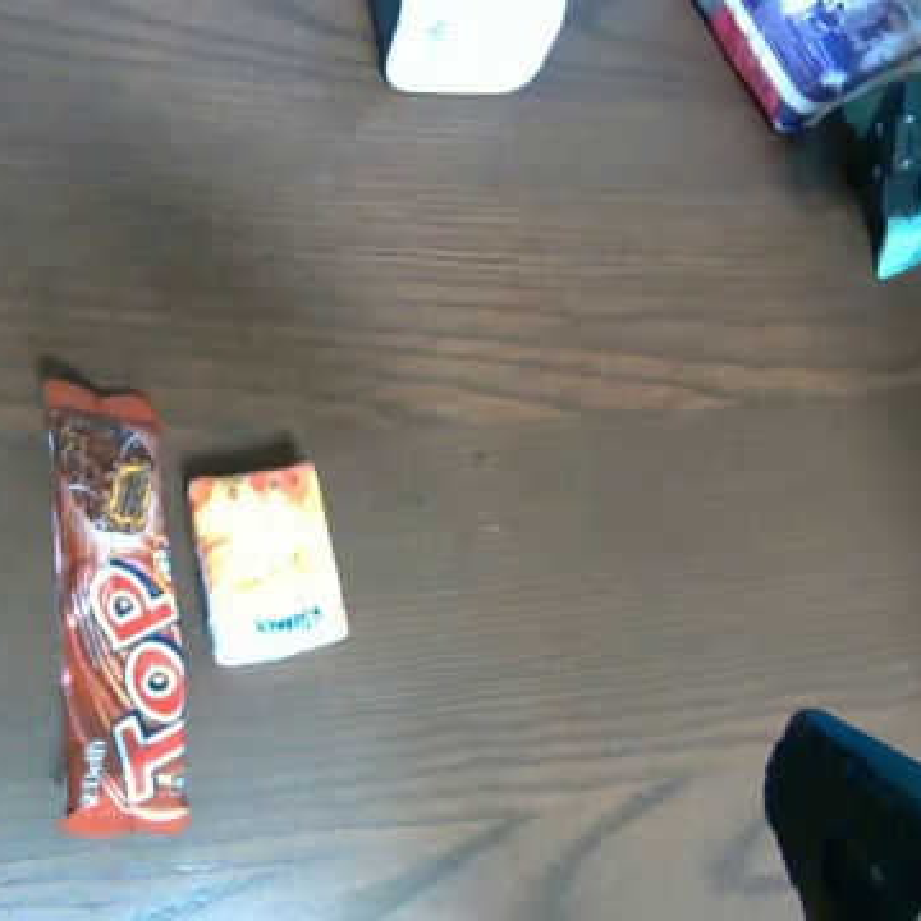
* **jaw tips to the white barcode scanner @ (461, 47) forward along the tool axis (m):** 0.401
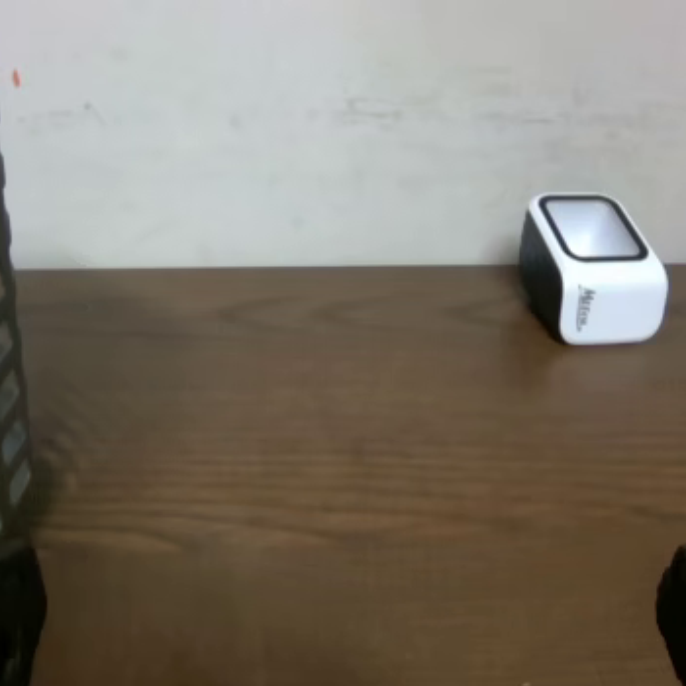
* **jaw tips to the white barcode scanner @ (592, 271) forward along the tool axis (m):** 0.392
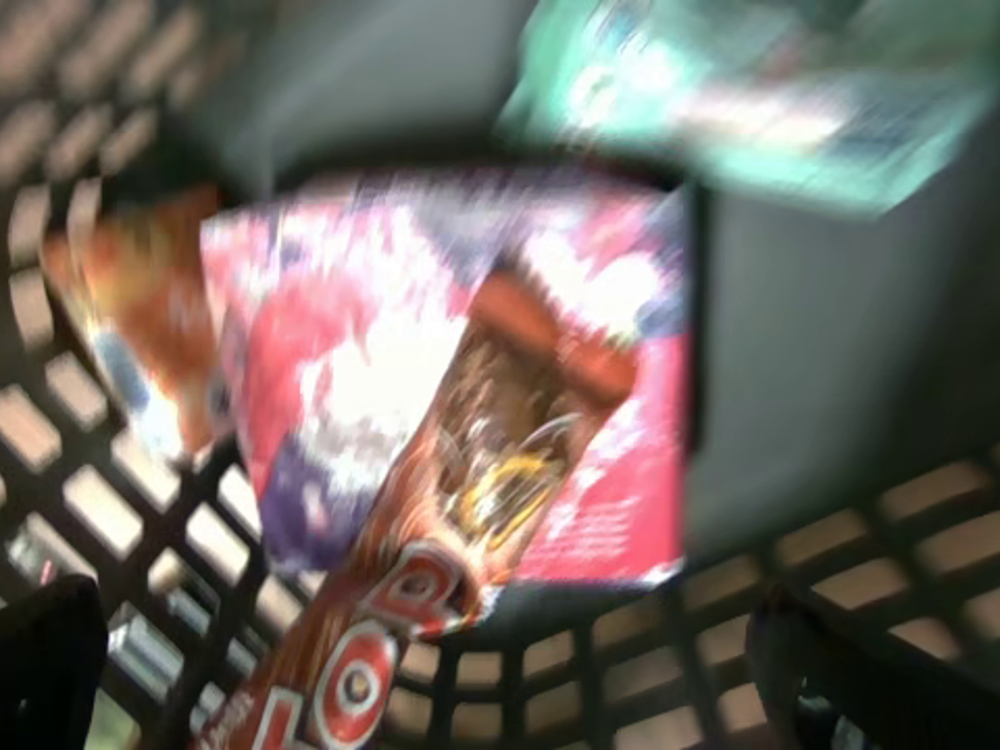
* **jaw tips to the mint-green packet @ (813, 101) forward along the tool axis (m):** 0.098
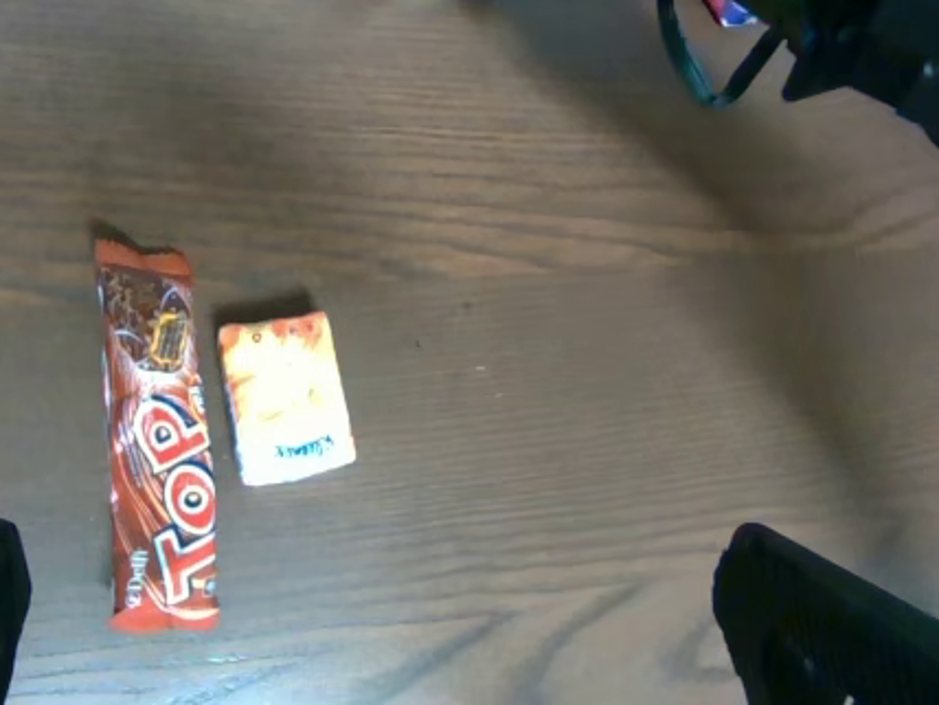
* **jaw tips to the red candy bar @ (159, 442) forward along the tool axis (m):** 0.192
